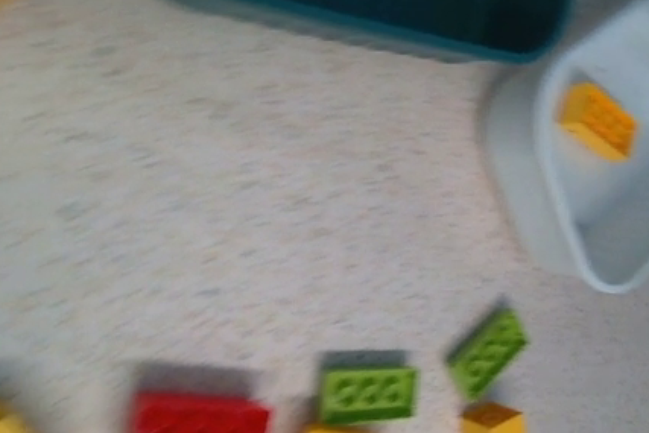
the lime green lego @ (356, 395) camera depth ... 34 cm
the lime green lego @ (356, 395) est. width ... 3 cm
